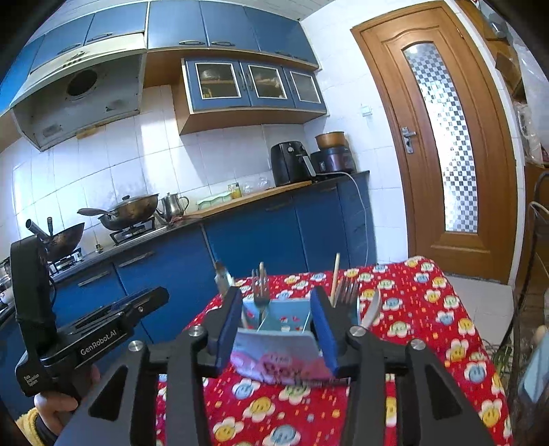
Operator: Point to the black air fryer, then give the depth in cm. If it isn't there, say "N/A".
Robot: column 290, row 163, 124.4 centimetres
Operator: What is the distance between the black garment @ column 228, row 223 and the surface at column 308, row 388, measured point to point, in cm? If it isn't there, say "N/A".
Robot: N/A
Operator: Point to a spoon, then give the depth in cm. If it isn't there, say "N/A".
Robot: column 372, row 308, 20.3 centimetres
Operator: What's the distance from my viewpoint to the wok @ column 131, row 212, in cm? If it isn't there, say "N/A".
Robot: 73.8 centimetres
Operator: Does the surface at column 418, row 139 sit beyond the 200 centimetres mark from the camera? Write 1 for yes and 0 for no.
Robot: 0
